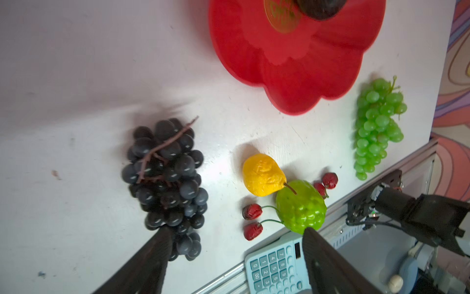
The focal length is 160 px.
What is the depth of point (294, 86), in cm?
21.9
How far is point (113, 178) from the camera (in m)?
0.182
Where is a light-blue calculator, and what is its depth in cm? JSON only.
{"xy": [275, 265], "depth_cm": 29.4}
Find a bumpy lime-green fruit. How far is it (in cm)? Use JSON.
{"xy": [301, 208], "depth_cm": 23.4}
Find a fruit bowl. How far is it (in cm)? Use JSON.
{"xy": [287, 53], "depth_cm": 22.9}
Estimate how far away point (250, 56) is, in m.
0.195
